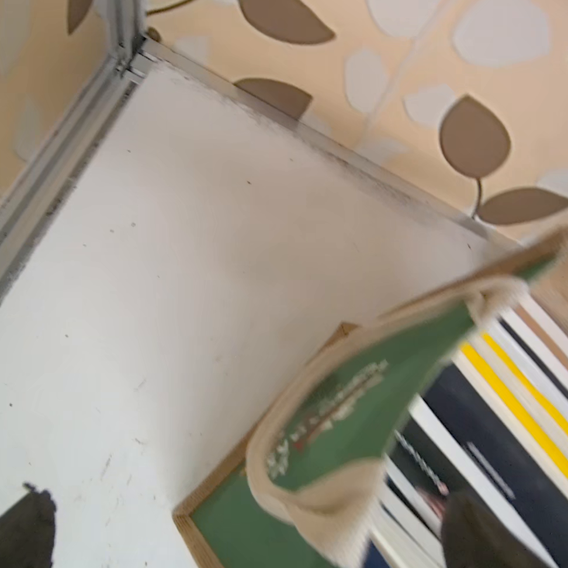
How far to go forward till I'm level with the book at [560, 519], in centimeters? 8 centimeters
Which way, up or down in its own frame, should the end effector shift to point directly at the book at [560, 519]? down
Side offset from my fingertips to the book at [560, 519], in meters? right 0.18 meters
